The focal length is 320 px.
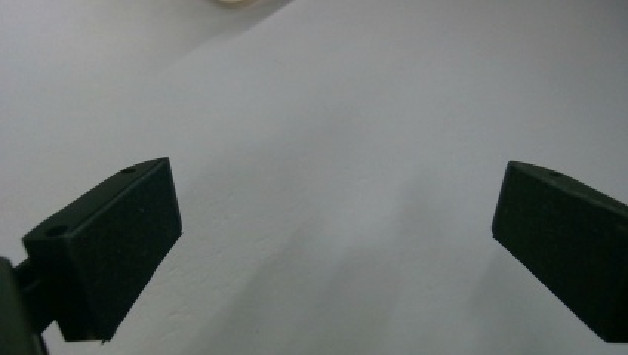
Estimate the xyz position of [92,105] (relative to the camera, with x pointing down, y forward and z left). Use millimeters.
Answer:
(-45, 199, 138)

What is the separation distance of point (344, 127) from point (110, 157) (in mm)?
129

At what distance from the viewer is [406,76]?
187mm

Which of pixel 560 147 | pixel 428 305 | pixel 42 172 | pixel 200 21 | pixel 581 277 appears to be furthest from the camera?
pixel 200 21

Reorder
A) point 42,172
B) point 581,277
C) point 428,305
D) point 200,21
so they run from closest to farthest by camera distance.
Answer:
point 581,277, point 428,305, point 42,172, point 200,21

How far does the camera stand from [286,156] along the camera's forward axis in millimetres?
165

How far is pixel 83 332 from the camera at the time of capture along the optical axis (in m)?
0.063

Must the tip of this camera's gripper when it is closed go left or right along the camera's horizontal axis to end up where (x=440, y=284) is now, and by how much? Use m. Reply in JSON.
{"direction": "right", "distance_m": 0.040}

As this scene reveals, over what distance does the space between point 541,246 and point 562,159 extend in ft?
0.338

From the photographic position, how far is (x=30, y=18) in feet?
0.872

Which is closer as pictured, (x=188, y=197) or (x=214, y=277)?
(x=214, y=277)

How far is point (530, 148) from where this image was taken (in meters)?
0.154

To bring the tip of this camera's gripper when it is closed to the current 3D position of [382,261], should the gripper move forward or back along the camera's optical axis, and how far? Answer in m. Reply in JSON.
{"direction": "forward", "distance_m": 0.019}

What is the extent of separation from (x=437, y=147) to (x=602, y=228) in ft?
0.339

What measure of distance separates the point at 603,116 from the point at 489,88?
0.178 feet

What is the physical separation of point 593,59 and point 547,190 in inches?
6.62

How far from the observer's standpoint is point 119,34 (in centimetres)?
23.9

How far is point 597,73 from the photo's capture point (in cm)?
17.5

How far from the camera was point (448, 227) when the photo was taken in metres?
0.137

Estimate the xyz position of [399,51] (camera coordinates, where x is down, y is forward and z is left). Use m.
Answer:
(-0.079, 0.199, -0.053)

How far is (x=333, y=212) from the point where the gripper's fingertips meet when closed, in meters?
0.033

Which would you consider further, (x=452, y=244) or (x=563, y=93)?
(x=563, y=93)

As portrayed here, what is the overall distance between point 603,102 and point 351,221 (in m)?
0.146

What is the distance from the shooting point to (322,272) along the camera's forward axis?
0.132 meters

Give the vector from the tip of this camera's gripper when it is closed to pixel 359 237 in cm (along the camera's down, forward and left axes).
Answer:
(1.8, 2.5, -1.0)

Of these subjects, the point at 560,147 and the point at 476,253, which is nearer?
the point at 476,253

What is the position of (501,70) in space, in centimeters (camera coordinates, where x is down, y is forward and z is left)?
(-6.2, 18.3, -10.7)
